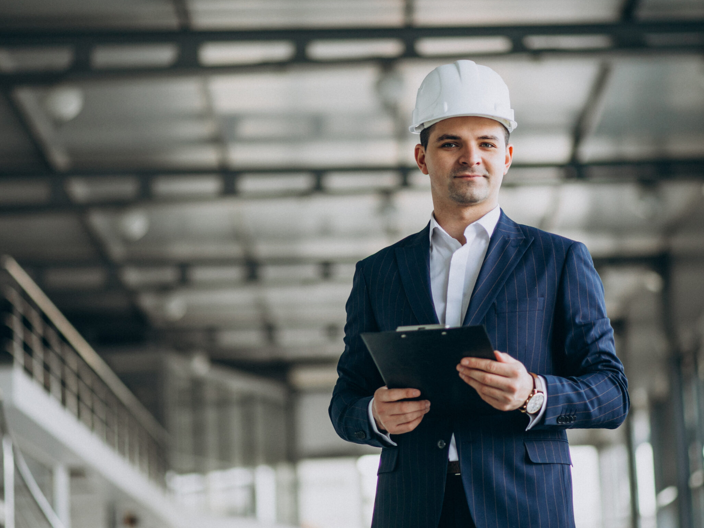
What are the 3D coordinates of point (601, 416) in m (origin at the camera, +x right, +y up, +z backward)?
(0.43, -0.26, -1.90)

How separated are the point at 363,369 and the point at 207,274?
13.9m

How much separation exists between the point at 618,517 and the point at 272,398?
23.6 ft

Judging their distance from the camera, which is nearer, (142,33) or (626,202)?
(142,33)

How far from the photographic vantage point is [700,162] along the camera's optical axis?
11.6m

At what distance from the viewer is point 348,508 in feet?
74.3

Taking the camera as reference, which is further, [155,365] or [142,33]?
[155,365]

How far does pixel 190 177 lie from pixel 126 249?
3662mm

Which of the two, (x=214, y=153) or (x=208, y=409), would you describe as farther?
(x=208, y=409)

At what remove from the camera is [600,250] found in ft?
49.3

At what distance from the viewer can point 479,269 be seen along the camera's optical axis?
2.02 m

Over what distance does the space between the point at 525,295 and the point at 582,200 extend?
37.9 feet

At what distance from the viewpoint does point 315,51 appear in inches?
377

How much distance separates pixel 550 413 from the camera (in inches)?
72.6

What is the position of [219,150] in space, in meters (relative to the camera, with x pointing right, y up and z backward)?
(-1.39, 1.19, -11.66)

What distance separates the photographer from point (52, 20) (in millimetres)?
9104

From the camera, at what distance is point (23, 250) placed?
568 inches

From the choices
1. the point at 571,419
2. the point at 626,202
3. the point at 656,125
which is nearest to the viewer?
the point at 571,419

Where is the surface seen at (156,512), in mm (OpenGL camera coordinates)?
(-2843, -3613, -16111)

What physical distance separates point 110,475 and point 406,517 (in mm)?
11888

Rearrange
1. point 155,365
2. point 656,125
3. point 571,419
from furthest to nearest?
1. point 155,365
2. point 656,125
3. point 571,419

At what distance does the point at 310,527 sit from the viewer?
22372 millimetres

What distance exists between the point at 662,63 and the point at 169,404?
11.7 m
